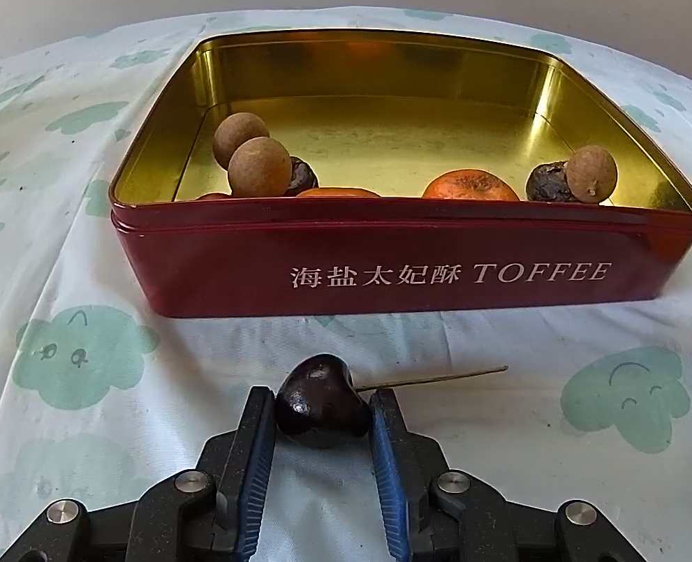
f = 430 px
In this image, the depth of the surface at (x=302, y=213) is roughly 4.7 inches.
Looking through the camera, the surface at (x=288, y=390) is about 4.5 inches away.
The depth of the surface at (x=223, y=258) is 5.1 inches.
